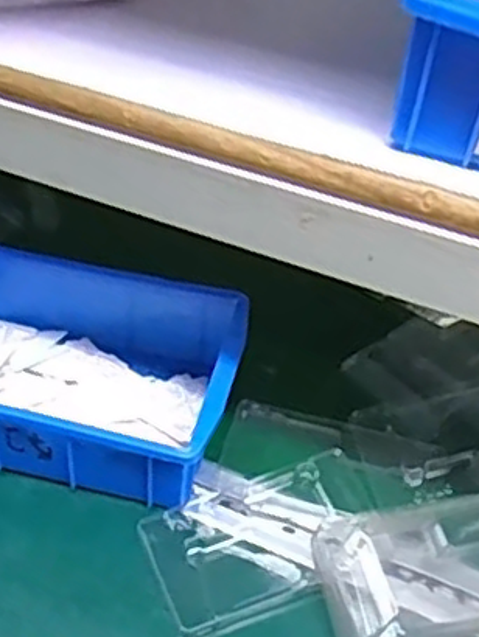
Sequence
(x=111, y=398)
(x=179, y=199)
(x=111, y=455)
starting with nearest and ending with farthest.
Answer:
1. (x=179, y=199)
2. (x=111, y=455)
3. (x=111, y=398)

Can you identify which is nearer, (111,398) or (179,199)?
(179,199)

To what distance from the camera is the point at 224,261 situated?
997 mm

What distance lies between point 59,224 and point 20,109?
52.8cm

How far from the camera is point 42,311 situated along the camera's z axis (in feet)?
2.024

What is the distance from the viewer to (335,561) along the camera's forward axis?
0.477 meters

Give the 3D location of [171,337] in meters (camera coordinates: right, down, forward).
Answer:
(-0.045, 0.014, 0.592)

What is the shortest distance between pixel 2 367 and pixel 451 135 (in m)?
0.314

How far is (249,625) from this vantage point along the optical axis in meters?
0.464

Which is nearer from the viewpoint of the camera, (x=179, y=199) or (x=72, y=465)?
(x=179, y=199)

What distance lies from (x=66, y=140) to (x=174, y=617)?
0.248m

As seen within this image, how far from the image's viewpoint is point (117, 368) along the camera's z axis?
0.577m

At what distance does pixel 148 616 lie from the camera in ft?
1.514

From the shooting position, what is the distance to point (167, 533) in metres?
0.492

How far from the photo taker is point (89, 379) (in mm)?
562

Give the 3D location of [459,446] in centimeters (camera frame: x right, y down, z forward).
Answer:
(13.7, 8.2, 57.2)

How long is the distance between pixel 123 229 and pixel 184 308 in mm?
415

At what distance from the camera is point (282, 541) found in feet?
1.661

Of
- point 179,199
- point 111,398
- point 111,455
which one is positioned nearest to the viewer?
point 179,199

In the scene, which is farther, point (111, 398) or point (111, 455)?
point (111, 398)

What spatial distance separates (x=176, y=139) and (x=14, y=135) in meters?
0.088

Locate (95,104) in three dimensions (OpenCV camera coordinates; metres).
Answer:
(-0.064, -0.091, 0.405)
